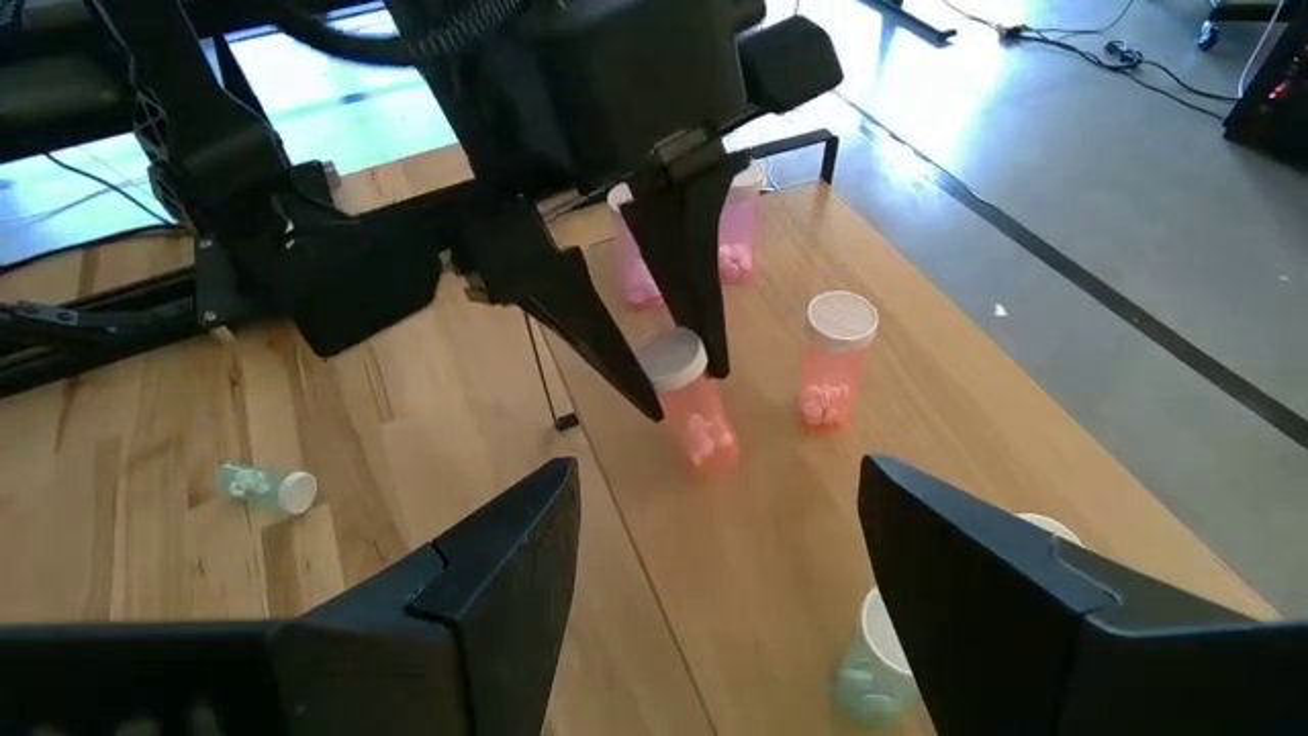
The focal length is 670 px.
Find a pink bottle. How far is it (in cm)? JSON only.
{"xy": [843, 313], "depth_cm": 25.0}
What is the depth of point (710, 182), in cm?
23.2
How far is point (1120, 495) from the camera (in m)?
0.261
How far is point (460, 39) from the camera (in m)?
0.166
